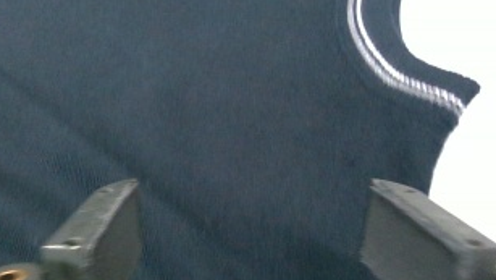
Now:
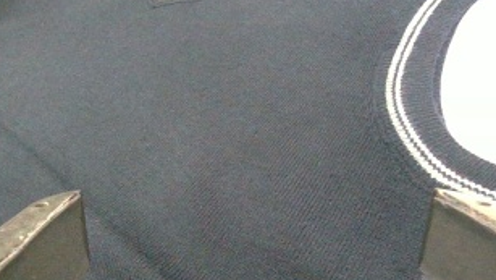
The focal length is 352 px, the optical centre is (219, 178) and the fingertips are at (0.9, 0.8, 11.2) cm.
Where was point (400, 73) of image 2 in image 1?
out of view
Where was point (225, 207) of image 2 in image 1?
[190, 113]
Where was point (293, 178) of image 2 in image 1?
[255, 87]
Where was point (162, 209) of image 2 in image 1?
[129, 116]
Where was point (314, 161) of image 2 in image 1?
[275, 71]
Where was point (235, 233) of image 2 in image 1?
[198, 134]
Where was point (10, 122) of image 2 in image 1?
out of view
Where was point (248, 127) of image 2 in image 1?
[213, 41]
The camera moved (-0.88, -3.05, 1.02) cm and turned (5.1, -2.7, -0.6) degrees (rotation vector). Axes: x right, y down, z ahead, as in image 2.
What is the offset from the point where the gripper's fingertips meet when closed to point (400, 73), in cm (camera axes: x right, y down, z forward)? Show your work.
Same point in image 1: out of view, so can't triangulate
Depth ~ 19.7 cm
Right of the camera = (x - centre x) * depth / focal length = (400 - 219) * 19.7 / 352 = 10.1 cm
Down from the camera = (y - centre y) * depth / focal length = (73 - 178) * 19.7 / 352 = -5.9 cm
From the fingertips = (right, down, depth) - fingertips = (10.1, -5.9, 19.7) - (0.9, 0.8, 11.2) = (9.2, -6.7, 8.5) cm
Between the fingers? no
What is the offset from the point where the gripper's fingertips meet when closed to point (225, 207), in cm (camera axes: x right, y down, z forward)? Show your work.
Same point in image 1: (190, 113)
Lens distortion: small
Corrected for the turn = (190, 113) rotated by (-5.1, 2.7, 0.6) degrees = (207, 145)
Shift in y = 145 - 207 = -62 px
Pixels from centre = 145 - 178 = -33 px
Depth = (focal length * move down - pixels from centre * move ahead) / shift = (352 * (-3.05) - (-33) * 1.02) / (-62) = (-1073.6 - (-33.66)) / (-62) = -1039.94 / (-62) = 16.8 cm
Right of the camera = (x - centre x) * depth / focal length = (225 - 219) * 16.8 / 352 = 0.3 cm
Down from the camera = (y - centre y) * depth / focal length = (207 - 178) * 16.8 / 352 = 1.4 cm
From the fingertips = (right, down, depth) - fingertips = (0.3, 1.4, 16.8) - (0.9, 0.8, 11.2) = (-0.6, 0.6, 5.6) cm
Between the fingers? no
